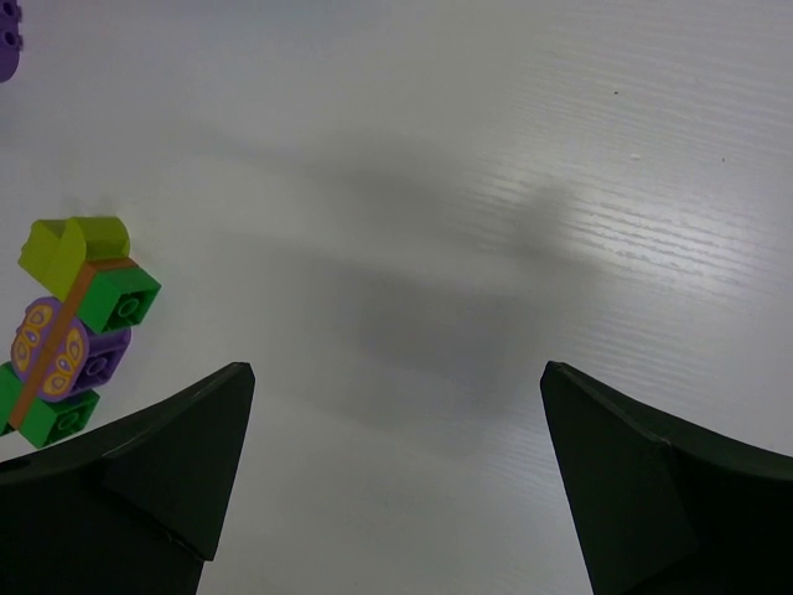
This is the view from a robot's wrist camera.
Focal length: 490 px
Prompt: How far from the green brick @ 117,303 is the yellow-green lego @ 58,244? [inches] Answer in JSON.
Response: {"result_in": 1.8}

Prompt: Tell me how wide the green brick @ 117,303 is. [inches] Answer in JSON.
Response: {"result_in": 1.4}

